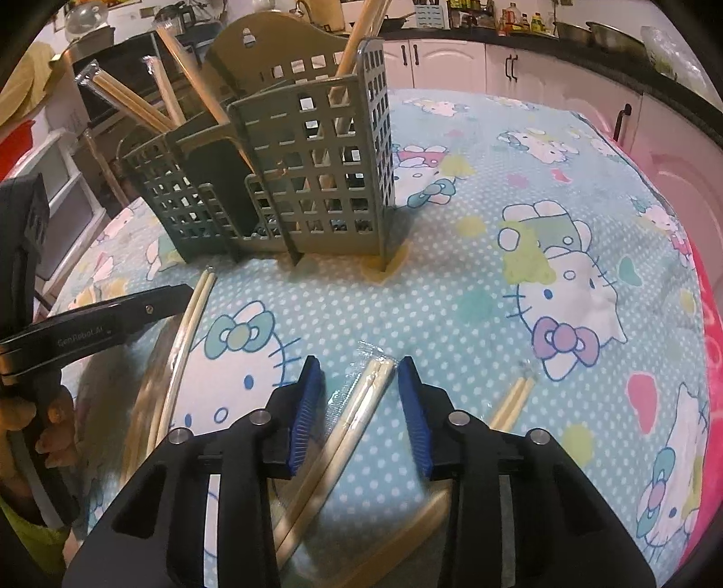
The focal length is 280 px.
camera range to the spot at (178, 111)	0.146 m
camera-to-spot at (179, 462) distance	0.054 m
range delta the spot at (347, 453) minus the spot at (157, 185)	-0.040 m
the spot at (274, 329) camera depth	0.146 m
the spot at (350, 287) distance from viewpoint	0.155 m
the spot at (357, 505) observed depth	0.088 m
